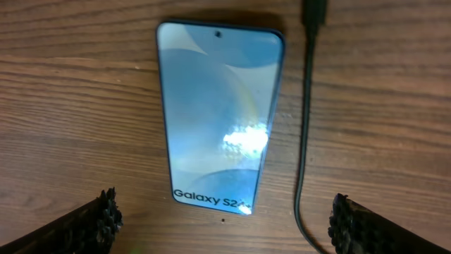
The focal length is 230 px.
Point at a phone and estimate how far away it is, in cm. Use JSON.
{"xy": [221, 59], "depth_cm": 13.3}
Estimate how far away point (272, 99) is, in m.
0.142
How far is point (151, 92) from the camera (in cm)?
16.4
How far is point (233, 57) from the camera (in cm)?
13.1
